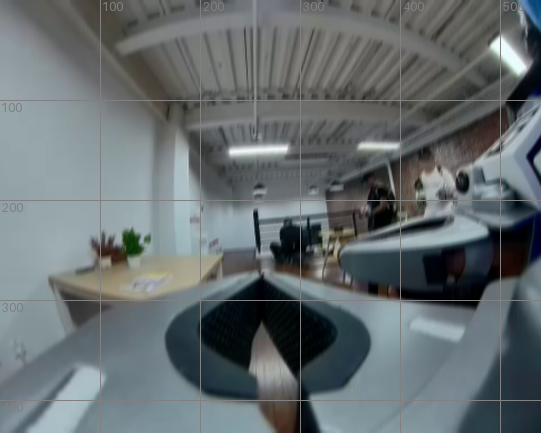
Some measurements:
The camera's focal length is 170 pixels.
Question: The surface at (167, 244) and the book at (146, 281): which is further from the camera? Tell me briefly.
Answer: It would be the surface at (167, 244).

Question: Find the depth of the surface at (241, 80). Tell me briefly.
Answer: Approximately 1.88 m.

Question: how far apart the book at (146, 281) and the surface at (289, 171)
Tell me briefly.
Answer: Looks like 4.95 m.

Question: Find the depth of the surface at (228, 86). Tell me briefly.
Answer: The surface at (228, 86) sits about 1.96 m away.

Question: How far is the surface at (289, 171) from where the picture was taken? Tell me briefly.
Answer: Estimated at 5.19 m.

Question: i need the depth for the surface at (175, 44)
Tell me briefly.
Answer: Roughly 1.07 m from the viewpoint.

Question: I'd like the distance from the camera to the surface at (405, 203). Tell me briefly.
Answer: Estimated at 4.17 m.

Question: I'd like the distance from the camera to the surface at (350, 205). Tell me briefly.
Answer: 5.27 m.

